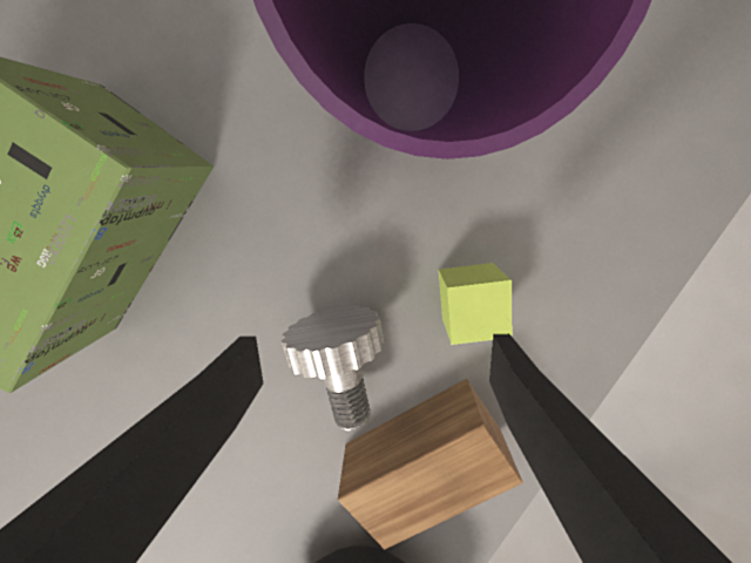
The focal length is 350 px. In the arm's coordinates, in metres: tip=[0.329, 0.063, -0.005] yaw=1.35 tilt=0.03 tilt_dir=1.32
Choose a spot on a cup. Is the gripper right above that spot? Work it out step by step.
Cup: at (451, 65)
Spot straight below the gripper: (378, 298)
Error right in the image ≈ 0.035 m
Error up in the image ≈ 0.112 m
Image right, in the arm's axes = (cos(yaw), sin(yaw)) = (cos(1.35), sin(1.35)) = (0.219, 0.976)
Image up, in the arm's axes = (-sin(yaw), cos(yaw)) = (-0.976, 0.219)
Move = error right · image right + error up · image up = 0.035 · (0.219, 0.976) + 0.112 · (-0.976, 0.219) = (-0.102, 0.059) m
New position = tip + move = (0.329, 0.063) + (-0.102, 0.059) = (0.227, 0.122) m
Length of the move = √((-0.102)² + 0.059²) = 0.118 m
Lined up (within 0.02 m)? 0.118 ≥ 0.02, so no
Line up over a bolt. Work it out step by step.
Bolt: at (337, 353)
Spot straight below the gripper: (378, 298)
Error right in the image ≈ -0.017 m
Error up in the image ≈ -0.006 m
Image right, in the arm's axes = (cos(yaw), sin(yaw)) = (cos(1.35), sin(1.35)) = (0.219, 0.976)
Image up, in the arm's axes = (-sin(yaw), cos(yaw)) = (-0.976, 0.219)
Move = error right · image right + error up · image up = -0.017 · (0.219, 0.976) + (-0.006) · (-0.976, 0.219) = (0.002, -0.018) m
New position = tip + move = (0.329, 0.063) + (0.002, -0.018) = (0.331, 0.045) m
Length of the move = √(0.002² + (-0.018)²) = 0.018 m
Lined up before moving (within 0.02 m)? 0.018 < 0.02, so yes
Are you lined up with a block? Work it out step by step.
Block: at (475, 303)
Spot straight below the gripper: (378, 298)
Error right in the image ≈ 0.046 m
Error up in the image ≈ 0.008 m
Image right, in the arm's axes = (cos(yaw), sin(yaw)) = (cos(1.35), sin(1.35)) = (0.219, 0.976)
Image up, in the arm's axes = (-sin(yaw), cos(yaw)) = (-0.976, 0.219)
Move = error right · image right + error up · image up = 0.046 · (0.219, 0.976) + 0.008 · (-0.976, 0.219) = (0.002, 0.047) m
New position = tip + move = (0.329, 0.063) + (0.002, 0.047) = (0.331, 0.110) m
Length of the move = √(0.002² + 0.047²) = 0.047 m
Lined up (within 0.02 m)? 0.047 ≥ 0.02, so no
